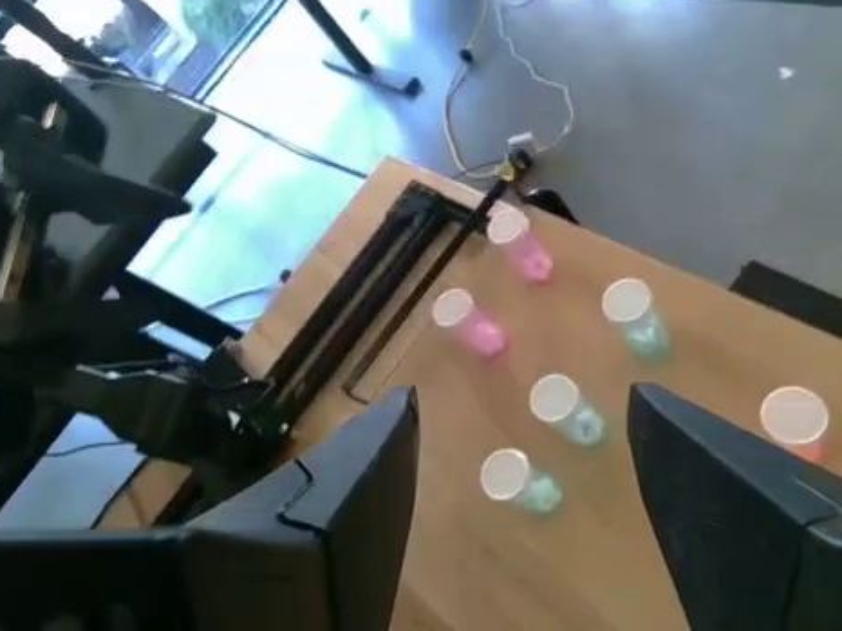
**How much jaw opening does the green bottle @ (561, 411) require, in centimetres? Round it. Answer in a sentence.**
The green bottle @ (561, 411) measures 2 cm across.

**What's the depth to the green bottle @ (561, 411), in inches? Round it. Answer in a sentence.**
The green bottle @ (561, 411) has a depth from the camera of 12 in.

